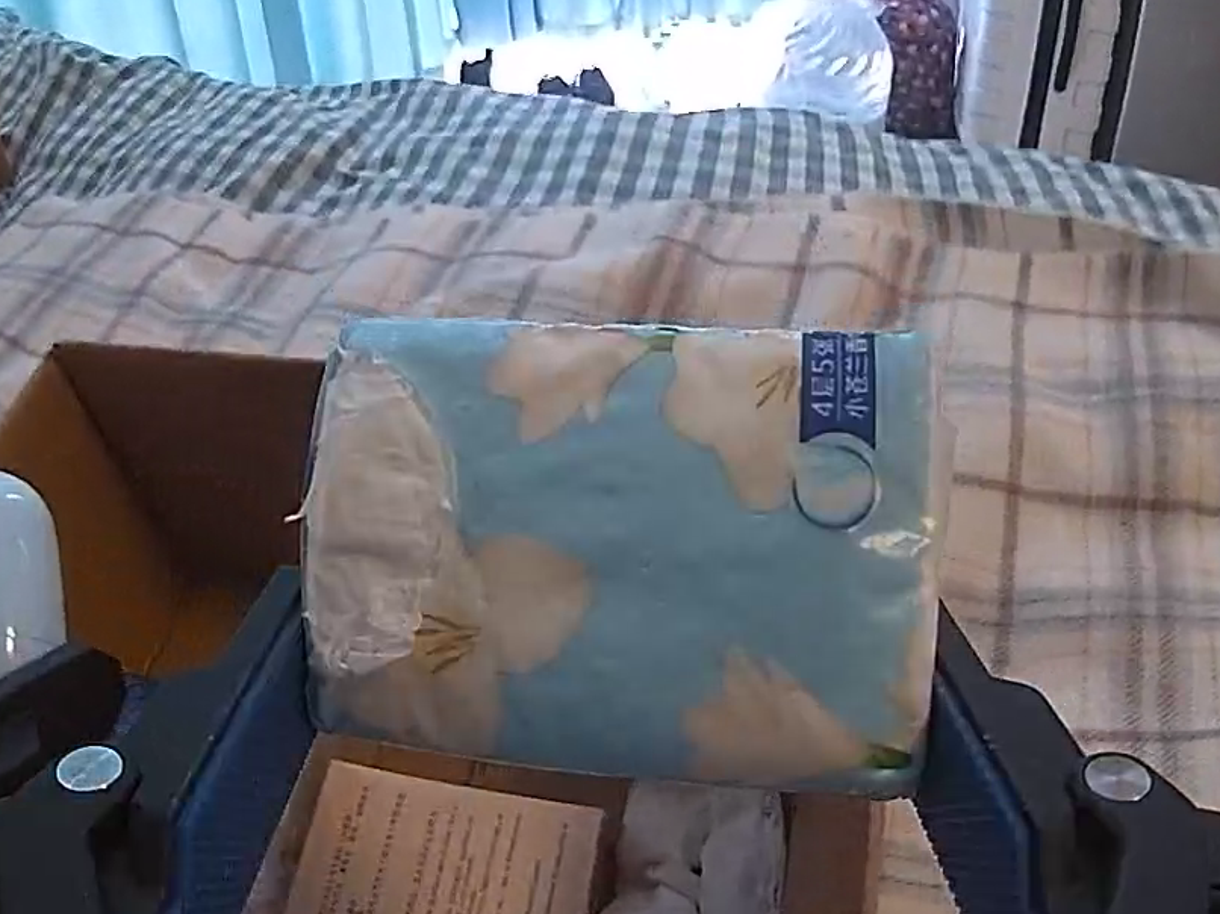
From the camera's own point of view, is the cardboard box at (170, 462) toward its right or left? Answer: Left
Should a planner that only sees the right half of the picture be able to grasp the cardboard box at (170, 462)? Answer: No
